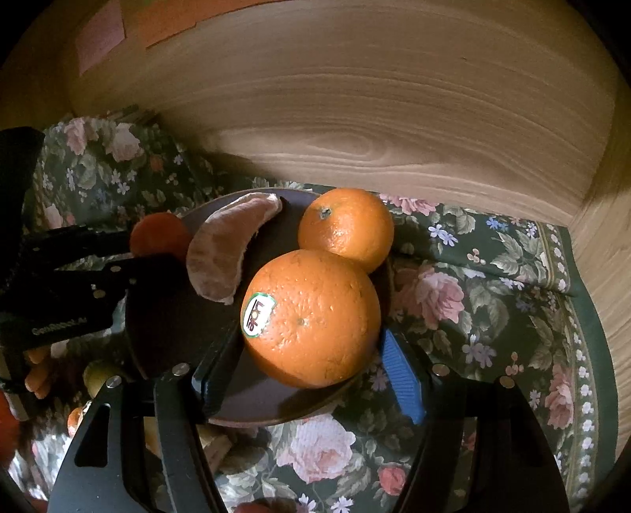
**Question:** the depth at the surface at x=496, y=300?
**Answer:** 14.7 cm.

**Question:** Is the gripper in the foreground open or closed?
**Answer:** It is open.

**Question:** Depth of the small orange near x=346, y=227 from the viewer?
**Answer:** 13.1 cm.

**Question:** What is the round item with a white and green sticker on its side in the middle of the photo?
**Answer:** It is an orange.

**Question:** Tell which is farther away: the segment near x=225, y=253 or the plate near x=300, y=414.
**Answer:** The segment.

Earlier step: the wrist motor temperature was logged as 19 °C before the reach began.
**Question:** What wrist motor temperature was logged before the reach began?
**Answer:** 19 °C

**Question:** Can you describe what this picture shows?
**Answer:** A gripper reaches toward a dark plate of citrus fruit on a green floral cloth, with a wood-grain surface behind it and another robotic device at the left.

